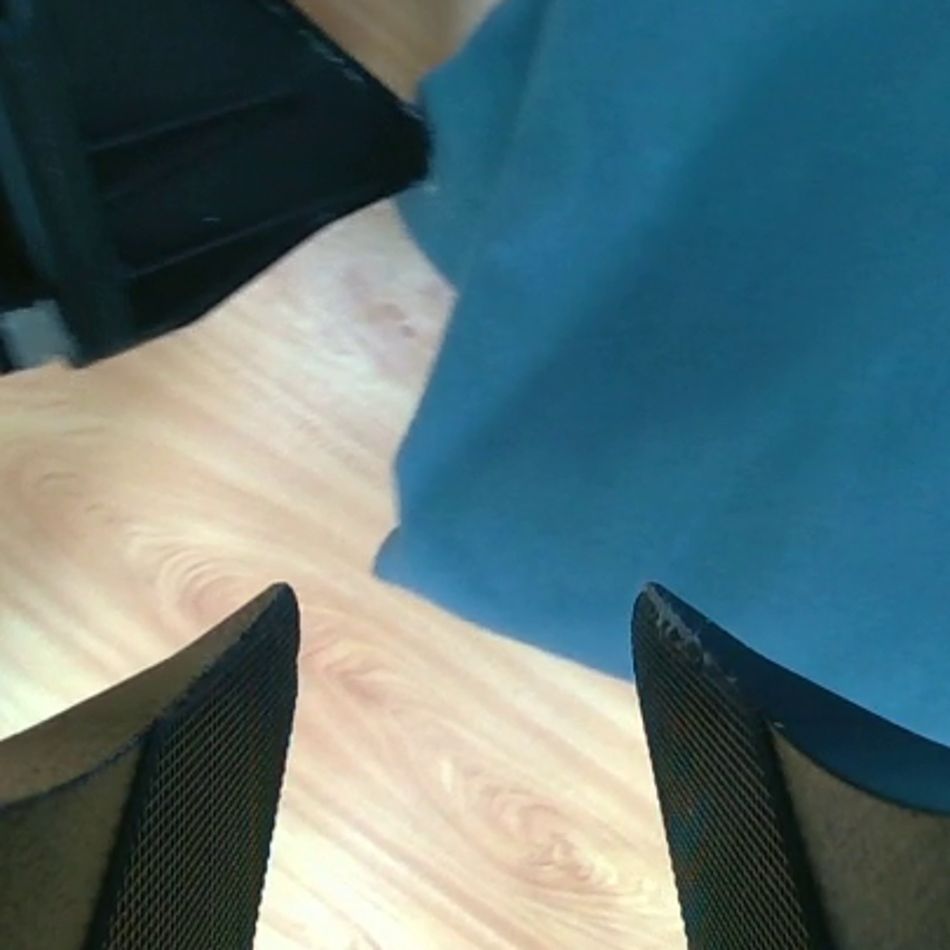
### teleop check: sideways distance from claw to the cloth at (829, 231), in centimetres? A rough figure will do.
6 right

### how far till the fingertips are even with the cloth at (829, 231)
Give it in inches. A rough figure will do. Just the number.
2

